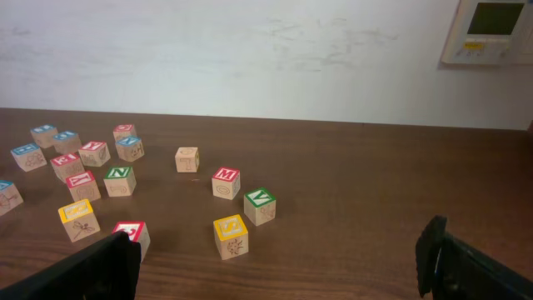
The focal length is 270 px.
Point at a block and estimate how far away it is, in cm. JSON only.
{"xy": [230, 228], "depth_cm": 28.7}
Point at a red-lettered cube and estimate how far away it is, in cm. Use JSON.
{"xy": [95, 157], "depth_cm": 42.9}
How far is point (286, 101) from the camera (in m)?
0.606
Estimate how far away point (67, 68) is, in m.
0.594
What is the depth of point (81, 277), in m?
0.066
